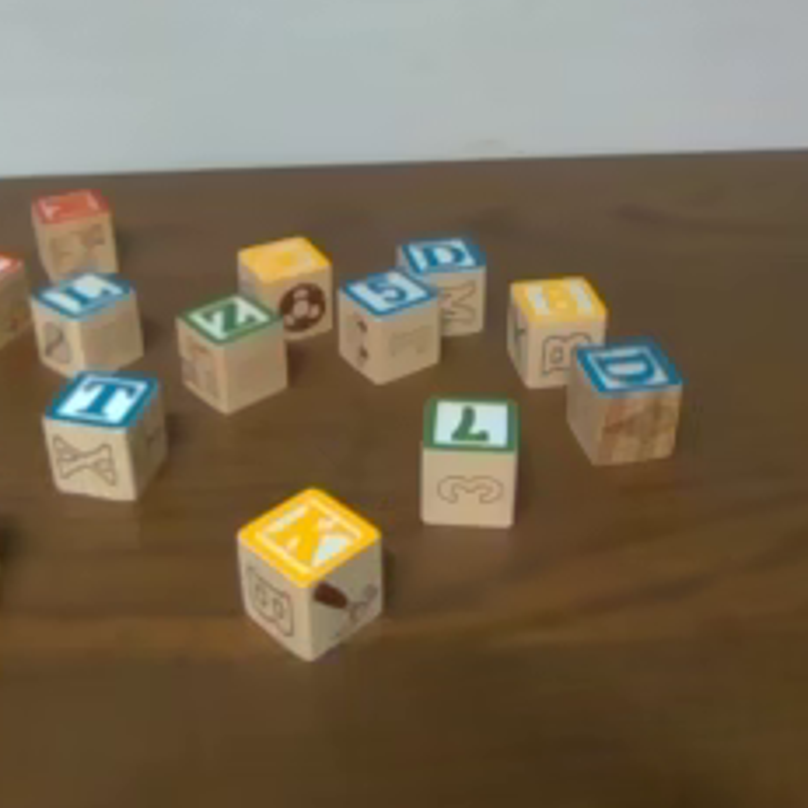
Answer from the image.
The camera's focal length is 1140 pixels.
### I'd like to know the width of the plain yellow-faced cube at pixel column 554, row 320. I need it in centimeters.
About 3.6 cm.

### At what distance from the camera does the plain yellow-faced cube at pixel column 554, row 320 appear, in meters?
I'd estimate 0.420 m.

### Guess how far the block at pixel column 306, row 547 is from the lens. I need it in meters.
It's 0.313 m away.

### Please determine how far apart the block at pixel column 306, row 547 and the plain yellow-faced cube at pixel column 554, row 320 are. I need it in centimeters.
About 15.0 cm apart.

